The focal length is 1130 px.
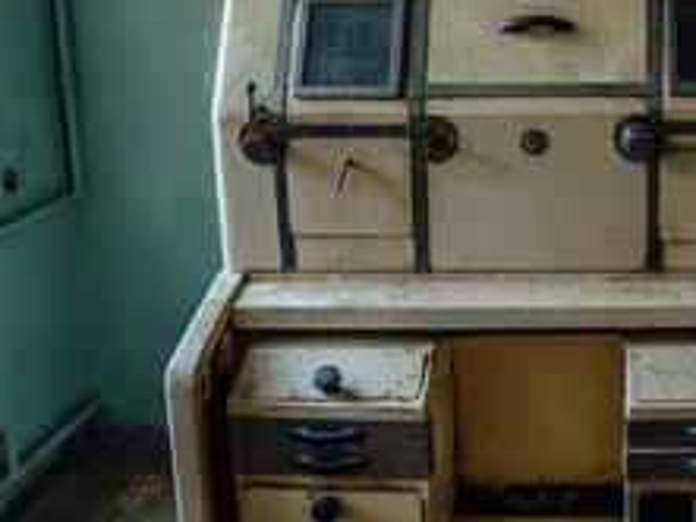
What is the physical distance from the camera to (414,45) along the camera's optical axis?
218 centimetres

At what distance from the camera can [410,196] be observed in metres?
2.16

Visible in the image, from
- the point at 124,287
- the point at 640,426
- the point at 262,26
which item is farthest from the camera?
the point at 124,287

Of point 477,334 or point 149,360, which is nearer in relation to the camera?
point 477,334

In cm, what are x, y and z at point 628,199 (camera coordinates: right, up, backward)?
(52, 11, -207)

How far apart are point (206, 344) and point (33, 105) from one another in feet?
5.47

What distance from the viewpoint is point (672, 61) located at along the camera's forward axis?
2058 mm

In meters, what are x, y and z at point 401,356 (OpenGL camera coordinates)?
(0.10, -0.17, -2.05)

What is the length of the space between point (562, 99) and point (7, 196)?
6.10 feet

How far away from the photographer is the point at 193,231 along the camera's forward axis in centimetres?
363

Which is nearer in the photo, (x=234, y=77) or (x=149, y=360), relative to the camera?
(x=234, y=77)

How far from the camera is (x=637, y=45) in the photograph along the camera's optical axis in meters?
2.08

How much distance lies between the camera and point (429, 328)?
206cm

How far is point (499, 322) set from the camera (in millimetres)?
2026

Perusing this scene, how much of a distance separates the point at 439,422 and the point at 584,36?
783 mm

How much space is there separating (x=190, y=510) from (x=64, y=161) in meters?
1.82

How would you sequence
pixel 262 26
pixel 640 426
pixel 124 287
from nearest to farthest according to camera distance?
pixel 640 426
pixel 262 26
pixel 124 287

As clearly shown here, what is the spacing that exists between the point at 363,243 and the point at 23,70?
1.61 m

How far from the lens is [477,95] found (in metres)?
2.11

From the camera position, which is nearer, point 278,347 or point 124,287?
point 278,347

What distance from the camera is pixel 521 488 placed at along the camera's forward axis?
2.41 m

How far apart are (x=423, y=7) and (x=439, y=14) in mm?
34

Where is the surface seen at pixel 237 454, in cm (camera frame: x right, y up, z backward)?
(-18, -33, -206)
